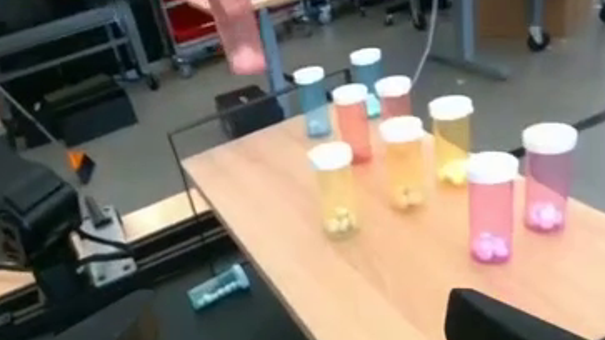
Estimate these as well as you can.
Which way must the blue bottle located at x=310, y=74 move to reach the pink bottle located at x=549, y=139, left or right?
right
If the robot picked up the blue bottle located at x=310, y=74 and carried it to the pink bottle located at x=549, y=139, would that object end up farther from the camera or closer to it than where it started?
closer
